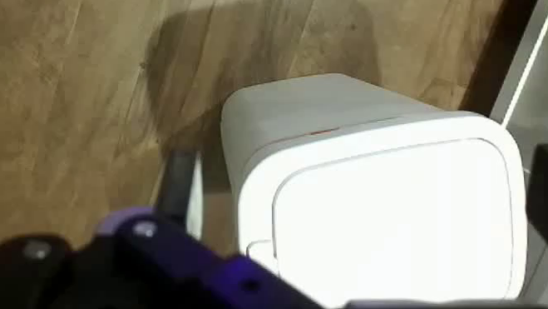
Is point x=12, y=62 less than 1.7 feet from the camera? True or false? false
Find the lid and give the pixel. x=400, y=220
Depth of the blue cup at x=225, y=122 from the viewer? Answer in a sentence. I can't spot any blue cup.
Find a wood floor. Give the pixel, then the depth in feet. x=2, y=86, 4.0 feet
